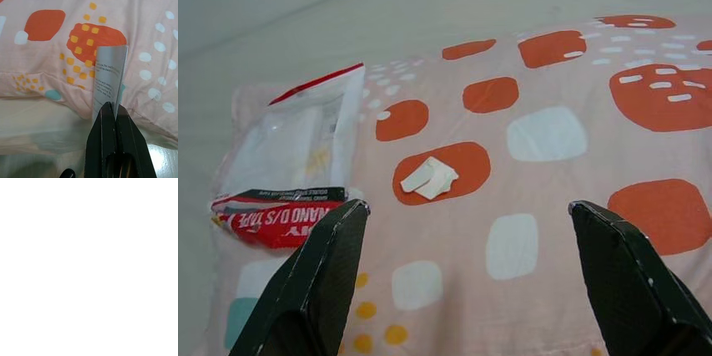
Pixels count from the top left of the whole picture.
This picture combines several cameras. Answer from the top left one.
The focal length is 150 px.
In terms of distance to the camera, between the folded grey printed leaflet near (107, 80) and point (131, 156) the larger belongs to the folded grey printed leaflet near (107, 80).
Judging by eye, point (44, 80) is 23.9 cm from the camera.
The camera is separated from point (128, 83) by 18.3 cm.
